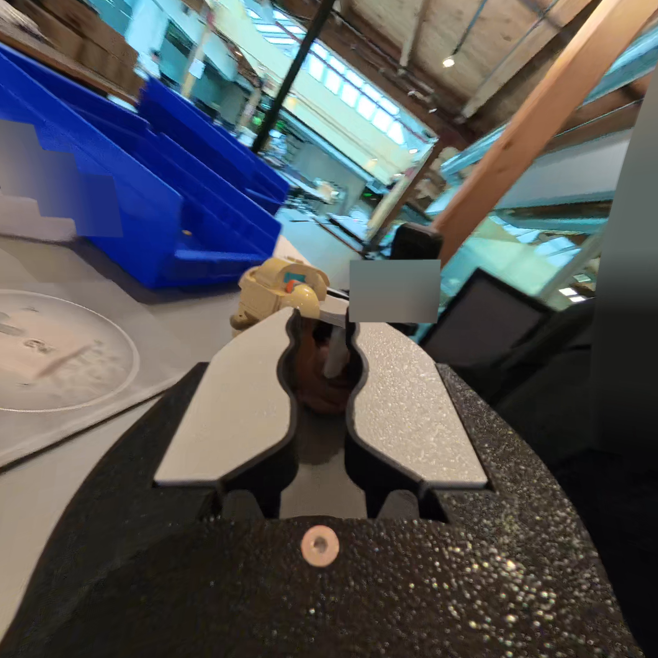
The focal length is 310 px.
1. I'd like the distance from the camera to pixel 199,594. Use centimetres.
4.2 centimetres
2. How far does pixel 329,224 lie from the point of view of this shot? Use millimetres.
4591 millimetres
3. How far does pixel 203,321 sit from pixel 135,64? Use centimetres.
292.0 centimetres
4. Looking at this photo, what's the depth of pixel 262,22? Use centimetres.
508.2 centimetres
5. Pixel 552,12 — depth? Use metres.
2.731 metres
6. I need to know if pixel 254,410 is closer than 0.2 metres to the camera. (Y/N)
Y
